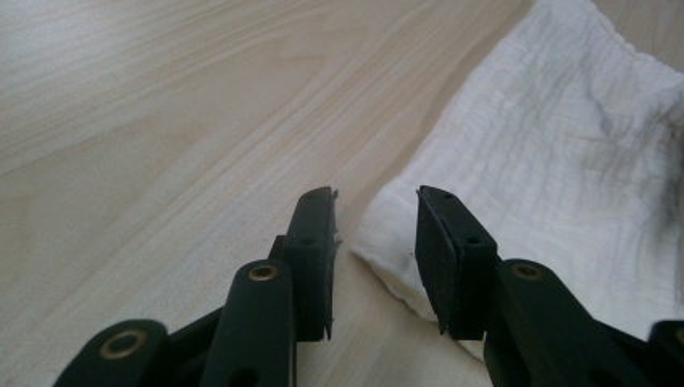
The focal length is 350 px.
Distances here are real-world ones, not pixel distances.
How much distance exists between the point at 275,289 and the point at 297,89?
0.119m

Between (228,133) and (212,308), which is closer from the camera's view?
(212,308)

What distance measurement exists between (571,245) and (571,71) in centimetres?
13.0

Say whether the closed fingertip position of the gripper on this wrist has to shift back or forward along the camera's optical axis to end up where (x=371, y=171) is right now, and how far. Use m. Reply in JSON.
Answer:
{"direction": "forward", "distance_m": 0.038}

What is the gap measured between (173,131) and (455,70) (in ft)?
0.517

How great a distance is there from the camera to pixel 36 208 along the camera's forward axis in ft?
0.357

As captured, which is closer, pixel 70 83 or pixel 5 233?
pixel 5 233

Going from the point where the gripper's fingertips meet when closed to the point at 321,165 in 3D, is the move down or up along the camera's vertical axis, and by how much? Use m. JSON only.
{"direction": "up", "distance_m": 0.019}

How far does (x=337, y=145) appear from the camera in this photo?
0.154 meters

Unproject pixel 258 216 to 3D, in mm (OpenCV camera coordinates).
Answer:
(-30, 8, 128)

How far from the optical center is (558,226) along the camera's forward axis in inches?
6.23

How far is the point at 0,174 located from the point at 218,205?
0.067 metres

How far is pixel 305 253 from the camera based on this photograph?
7.4 cm

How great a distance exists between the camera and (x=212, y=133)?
0.139m

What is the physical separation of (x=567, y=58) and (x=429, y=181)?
15.9 centimetres

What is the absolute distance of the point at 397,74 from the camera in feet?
0.619

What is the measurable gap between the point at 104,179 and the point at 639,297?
212 millimetres

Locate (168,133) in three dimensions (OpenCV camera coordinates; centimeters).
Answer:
(-6.7, -2.3, 13.4)

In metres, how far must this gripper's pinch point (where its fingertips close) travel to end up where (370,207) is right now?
0.022

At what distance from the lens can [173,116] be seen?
0.452 feet

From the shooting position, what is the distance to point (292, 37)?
7.07 inches

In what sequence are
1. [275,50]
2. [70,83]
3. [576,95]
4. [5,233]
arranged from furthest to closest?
[576,95]
[275,50]
[70,83]
[5,233]

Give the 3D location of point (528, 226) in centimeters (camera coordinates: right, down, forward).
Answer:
(7.9, 1.4, 14.9)

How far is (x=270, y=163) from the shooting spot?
5.51 inches

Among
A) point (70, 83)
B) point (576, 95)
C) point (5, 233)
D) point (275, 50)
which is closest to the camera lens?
point (5, 233)

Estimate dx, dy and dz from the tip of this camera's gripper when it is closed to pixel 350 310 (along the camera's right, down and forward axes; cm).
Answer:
(-0.7, 3.3, 0.7)

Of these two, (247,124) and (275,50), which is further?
(275,50)
